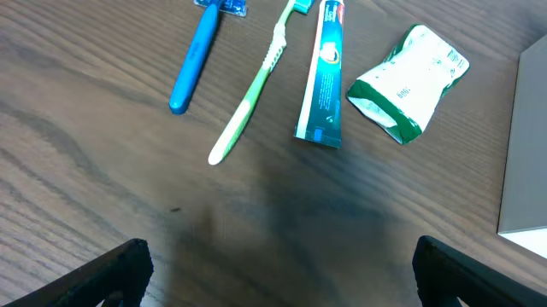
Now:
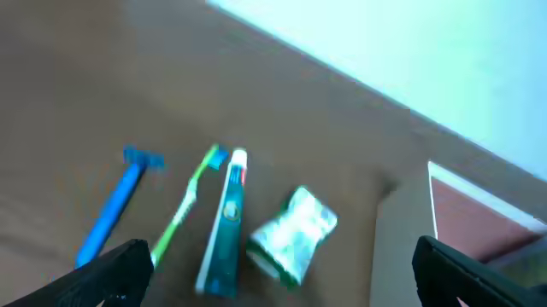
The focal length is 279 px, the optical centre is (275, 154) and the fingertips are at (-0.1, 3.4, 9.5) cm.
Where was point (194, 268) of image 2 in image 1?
[292, 117]
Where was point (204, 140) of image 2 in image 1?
out of view
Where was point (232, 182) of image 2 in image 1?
[327, 22]
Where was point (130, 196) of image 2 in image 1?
[213, 40]
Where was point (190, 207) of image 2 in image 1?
[280, 52]
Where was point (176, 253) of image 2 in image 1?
[270, 102]
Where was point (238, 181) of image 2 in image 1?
[335, 19]
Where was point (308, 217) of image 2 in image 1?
[432, 57]
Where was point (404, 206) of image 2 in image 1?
out of view
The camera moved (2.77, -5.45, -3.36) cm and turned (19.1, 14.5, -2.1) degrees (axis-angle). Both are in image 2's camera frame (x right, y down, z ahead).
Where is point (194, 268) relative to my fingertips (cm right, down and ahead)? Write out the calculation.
Same point in image 1: (292, 117)
Lens distortion: small
With the camera's turn undone = (292, 117) rotated by (-19.1, -14.5, 2.1) degrees = (219, 211)
Parallax in y = 211 - 268 = -57 px
Pixels from centre = 211 - 154 = 57 px
Depth = (focal length × move down - pixels from centre × move ahead) / parallax = (279 × (-5.45) - 57 × (-3.36)) / (-57) = (-1520.55 - (-191.52)) / (-57) = -1329.03 / (-57) = 23.3 cm
Right of the camera = (x - centre x) × depth / focal length = (194 - 275) × 23.3 / 279 = -6.8 cm
Down from the camera = (y - centre y) × depth / focal length = (268 - 154) × 23.3 / 279 = 9.5 cm
From the fingertips = (right, down, depth) - fingertips = (-6.8, 9.5, 23.3) - (-0.1, 3.4, 9.5) = (-6.7, 6.1, 13.8) cm
Would closing now pinch that exact spot? no
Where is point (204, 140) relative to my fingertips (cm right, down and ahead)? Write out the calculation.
Same point in image 1: out of view, so can't triangulate
Depth ≈ 32.4 cm
Right of the camera = (x - centre x) × depth / focal length = (204 - 275) × 32.4 / 279 = -8.2 cm
Down from the camera = (y - centre y) × depth / focal length = (140 - 154) × 32.4 / 279 = -1.6 cm
From the fingertips = (right, down, depth) - fingertips = (-8.2, -1.6, 32.4) - (-0.1, 3.4, 9.5) = (-8.1, -5.0, 22.9) cm
Would closing now pinch that exact spot? no
